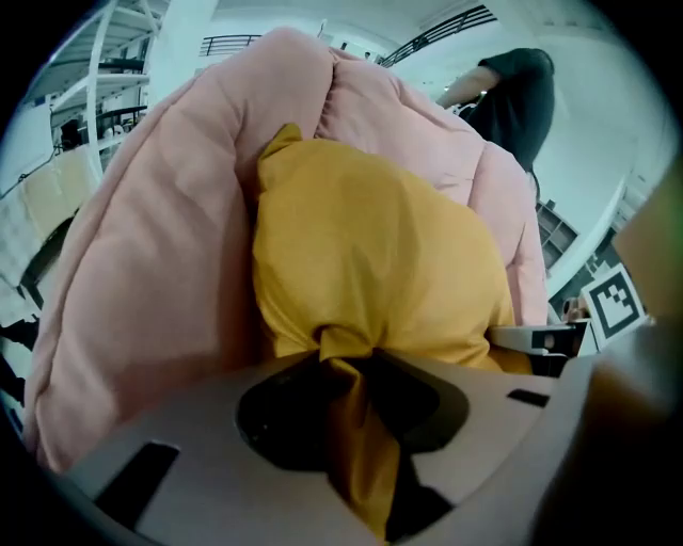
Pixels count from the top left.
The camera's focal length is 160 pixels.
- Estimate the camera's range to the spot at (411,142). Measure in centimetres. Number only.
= 21.3
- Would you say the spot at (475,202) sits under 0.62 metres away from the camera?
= Yes
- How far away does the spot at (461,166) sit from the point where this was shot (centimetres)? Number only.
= 24.8
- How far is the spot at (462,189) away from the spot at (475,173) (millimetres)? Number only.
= 73
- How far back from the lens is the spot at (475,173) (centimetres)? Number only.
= 27.4
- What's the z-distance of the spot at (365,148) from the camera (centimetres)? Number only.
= 22.0
